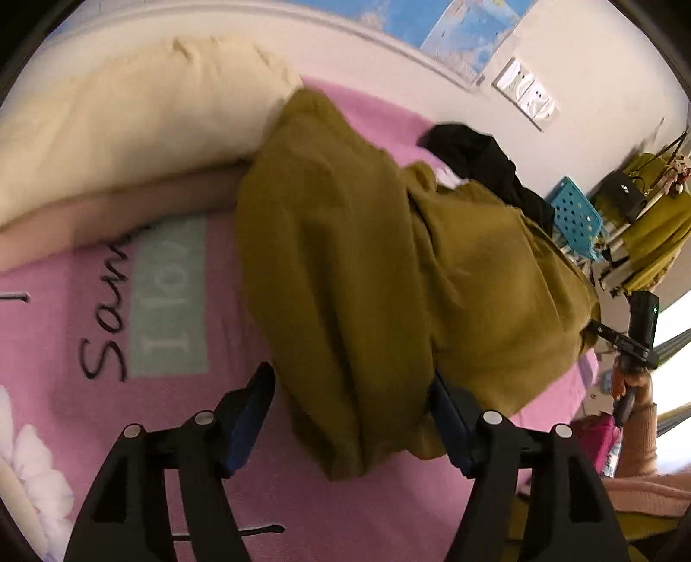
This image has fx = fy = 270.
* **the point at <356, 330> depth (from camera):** 9.7 centimetres
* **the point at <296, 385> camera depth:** 9.7 centimetres
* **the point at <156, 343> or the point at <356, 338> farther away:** the point at <156, 343>
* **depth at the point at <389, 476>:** 13.9 centimetres
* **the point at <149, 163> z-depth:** 10.7 centimetres
